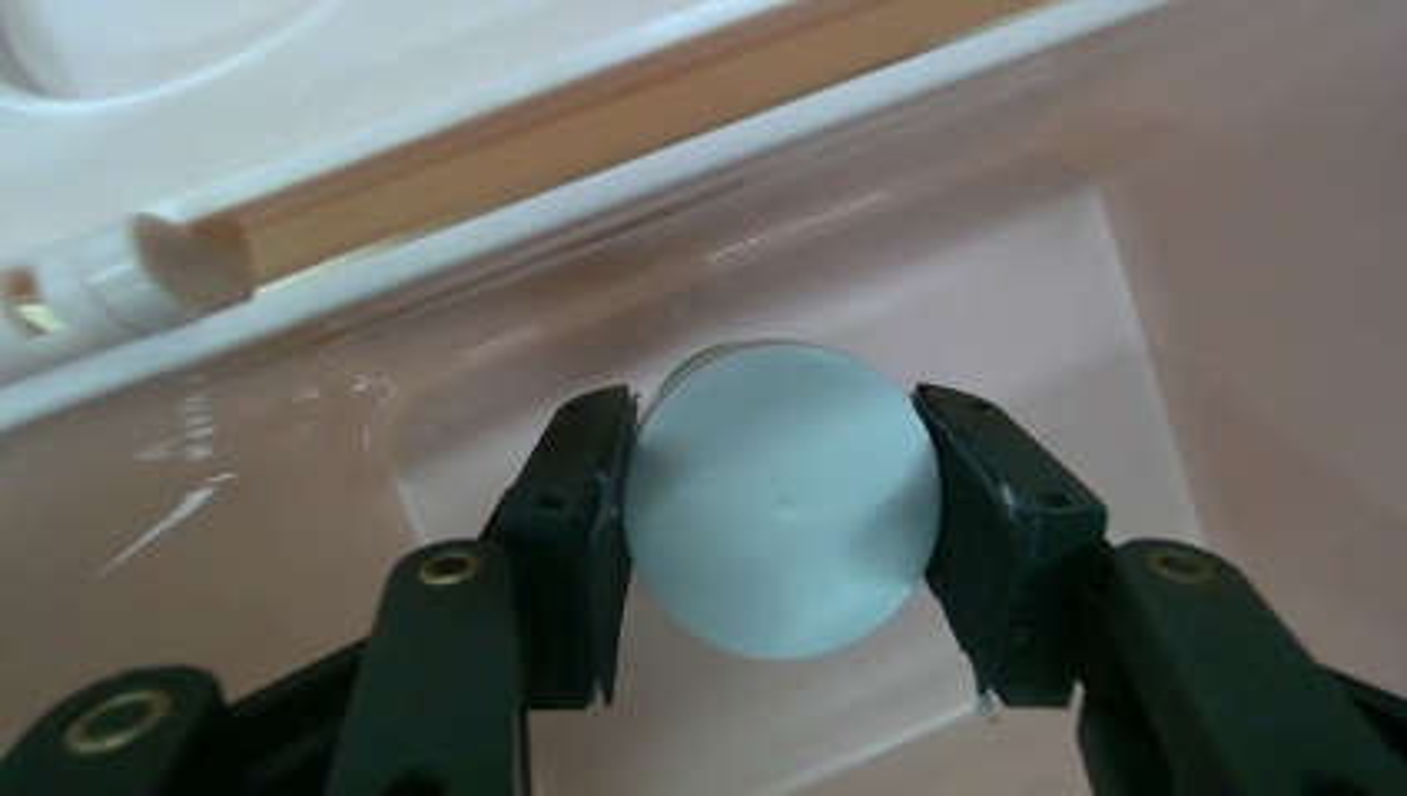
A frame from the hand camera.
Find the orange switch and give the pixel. I don't see any orange switch in this image.
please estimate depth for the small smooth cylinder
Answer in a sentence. The photo places the small smooth cylinder at a depth of 82mm.
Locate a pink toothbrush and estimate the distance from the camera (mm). I don't see a pink toothbrush.
